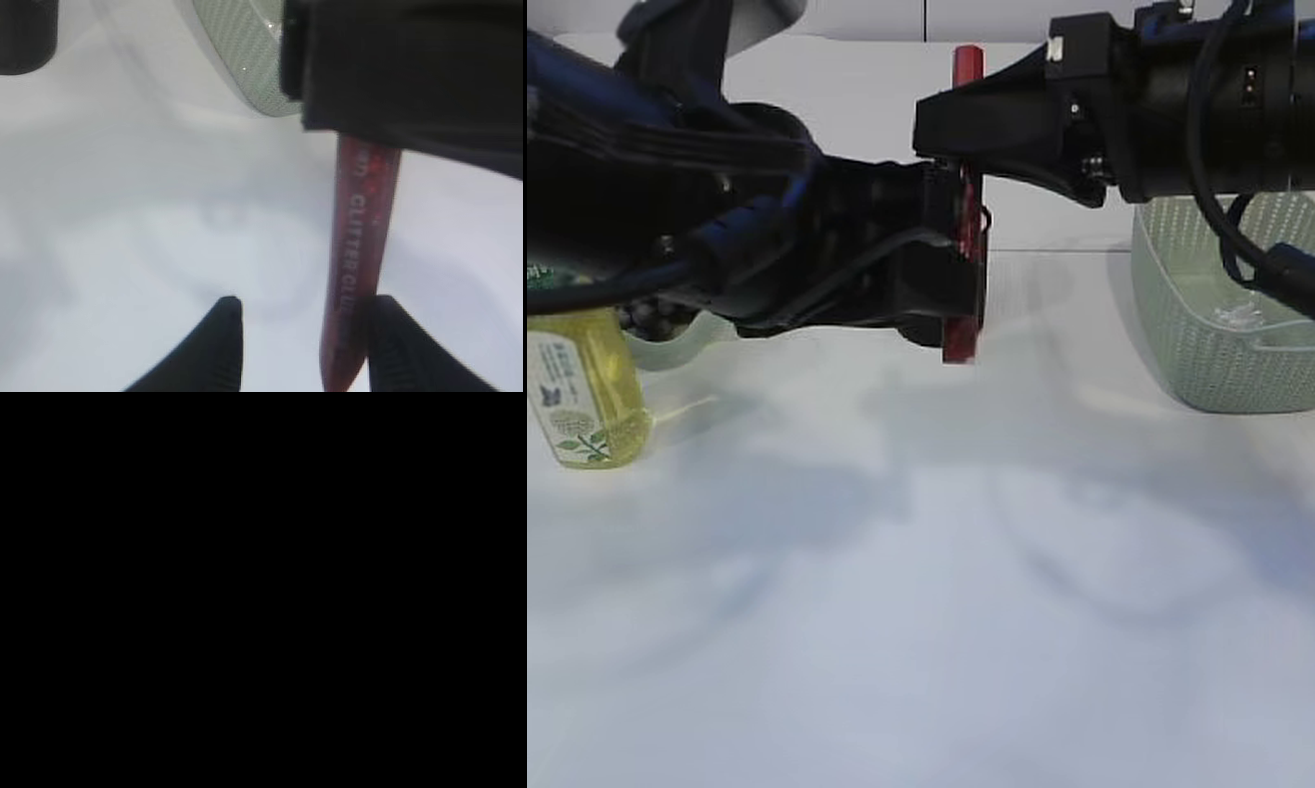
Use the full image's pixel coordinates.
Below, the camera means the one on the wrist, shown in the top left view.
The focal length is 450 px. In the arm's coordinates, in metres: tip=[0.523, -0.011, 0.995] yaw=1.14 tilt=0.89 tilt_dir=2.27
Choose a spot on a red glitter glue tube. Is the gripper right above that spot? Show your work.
Red glitter glue tube: at (357, 278)
Spot straight below the gripper: (136, 376)
Offset right in the image ≈ 0.006 m
Offset up in the image ≈ 0.011 m
Image right, in the arm's axes = (cos(yaw), sin(yaw)) = (cos(1.14), sin(1.14)) = (0.418, 0.909)
Image up, in the arm's axes = (-sin(yaw), cos(yaw)) = (-0.909, 0.418)
Move = offset right × image right + offset up × image up = 0.006 × (0.418, 0.909) + 0.011 × (-0.909, 0.418) = (-0.007, 0.010) m
Goal = tip + move = (0.523, -0.011) + (-0.007, 0.010) = (0.516, -0.001) m
Length of the move = √((-0.007)² + 0.010²) = 0.012 m
Lined up (within 0.02 m)? 0.012 < 0.02, so yes
